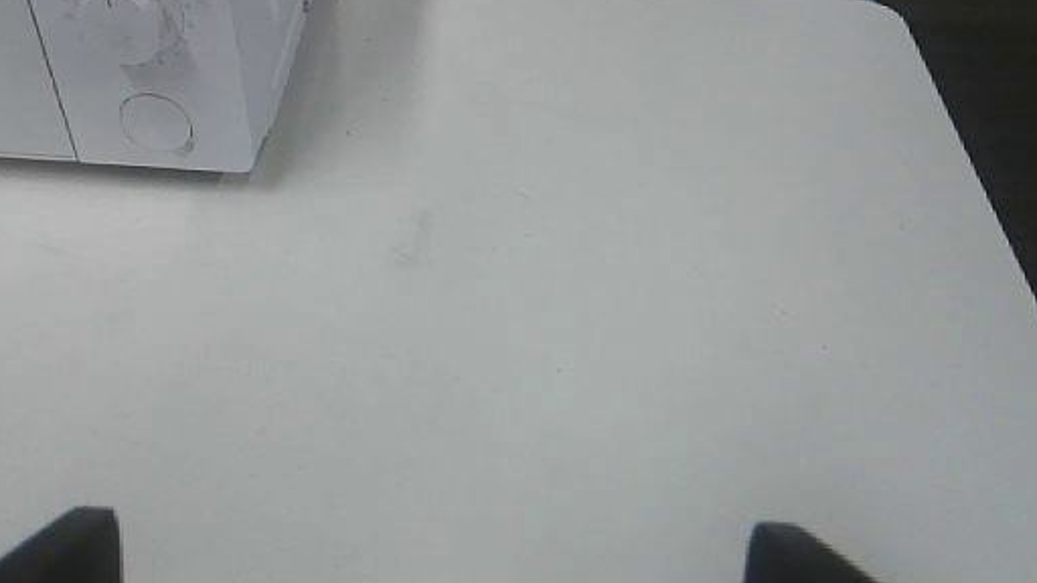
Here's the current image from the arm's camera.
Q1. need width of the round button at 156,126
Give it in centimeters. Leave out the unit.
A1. 3.5

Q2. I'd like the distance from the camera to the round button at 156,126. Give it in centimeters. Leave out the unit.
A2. 50.9

